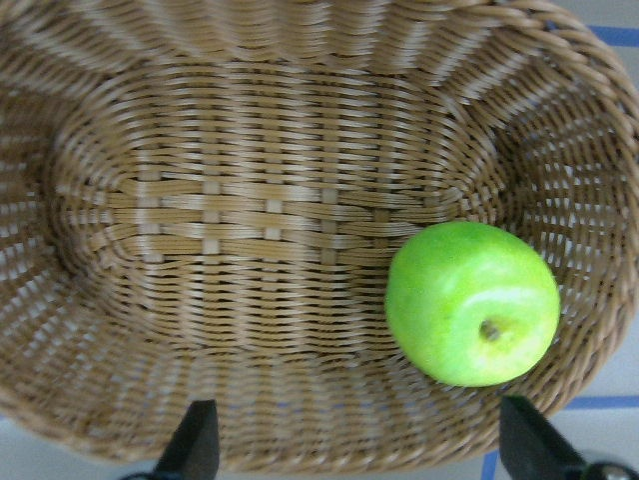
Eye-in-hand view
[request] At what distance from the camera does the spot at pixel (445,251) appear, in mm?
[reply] Somewhere near 220 mm.
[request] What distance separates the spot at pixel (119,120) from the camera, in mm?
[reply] The depth is 242 mm.
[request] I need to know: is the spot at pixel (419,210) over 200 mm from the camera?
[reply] Yes
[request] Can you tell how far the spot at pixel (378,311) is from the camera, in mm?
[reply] Depth: 285 mm.
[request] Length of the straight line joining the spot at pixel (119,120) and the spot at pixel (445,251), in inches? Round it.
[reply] Straight line: 7 in.
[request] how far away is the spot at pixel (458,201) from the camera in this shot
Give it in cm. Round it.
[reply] It's about 27 cm away.
